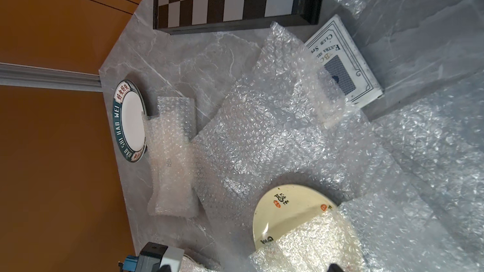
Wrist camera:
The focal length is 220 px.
width of the cream round ceramic plate located at [291, 203]? Give it in m. Answer in JSON. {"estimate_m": 0.060}
how far away is the bubble wrap located at [170, 128] from the camera in this shot
Give it in m. Answer in JSON. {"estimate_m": 0.409}
Looking at this photo, what's the depth of the cream round ceramic plate located at [291, 203]? Give it in m. Answer in JSON. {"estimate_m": 0.303}
